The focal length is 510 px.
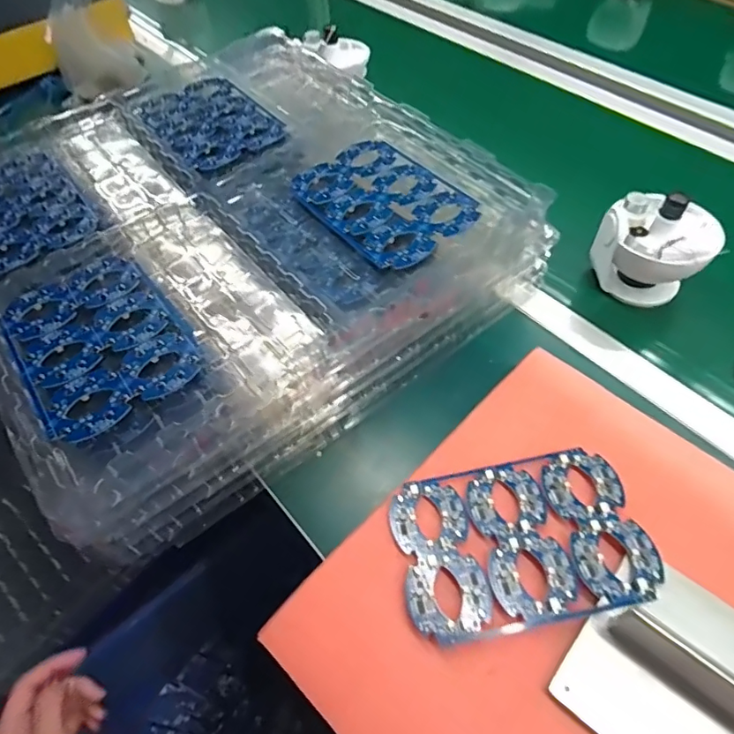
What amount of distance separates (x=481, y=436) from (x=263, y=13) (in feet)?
4.30

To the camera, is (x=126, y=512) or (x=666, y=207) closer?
(x=126, y=512)

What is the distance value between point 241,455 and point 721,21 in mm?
1290

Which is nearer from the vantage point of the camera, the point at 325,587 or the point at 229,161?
the point at 325,587

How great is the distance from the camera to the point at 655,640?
14.16 inches

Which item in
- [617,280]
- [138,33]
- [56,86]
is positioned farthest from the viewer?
[138,33]

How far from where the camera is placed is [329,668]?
0.39 metres

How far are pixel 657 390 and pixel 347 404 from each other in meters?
0.39

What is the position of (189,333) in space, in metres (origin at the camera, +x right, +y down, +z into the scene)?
(-0.168, -0.030, 0.486)

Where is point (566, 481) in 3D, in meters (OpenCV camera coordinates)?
(0.180, 0.104, 0.446)

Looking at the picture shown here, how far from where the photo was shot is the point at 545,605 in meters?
0.38

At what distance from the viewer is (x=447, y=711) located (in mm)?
364

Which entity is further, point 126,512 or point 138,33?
point 138,33

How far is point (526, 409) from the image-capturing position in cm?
50.8

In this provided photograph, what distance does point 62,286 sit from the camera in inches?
20.84

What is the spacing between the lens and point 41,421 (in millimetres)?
430

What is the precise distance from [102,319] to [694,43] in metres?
1.30

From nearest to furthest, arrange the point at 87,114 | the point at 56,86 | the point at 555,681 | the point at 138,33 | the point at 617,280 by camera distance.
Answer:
1. the point at 555,681
2. the point at 617,280
3. the point at 87,114
4. the point at 56,86
5. the point at 138,33

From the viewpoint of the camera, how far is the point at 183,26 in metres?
1.29

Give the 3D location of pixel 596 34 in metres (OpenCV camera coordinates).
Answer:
(0.538, -0.771, 1.208)

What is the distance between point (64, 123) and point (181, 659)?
39.13 inches

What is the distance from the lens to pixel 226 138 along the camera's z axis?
2.198 feet

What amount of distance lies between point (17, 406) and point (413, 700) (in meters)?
0.40
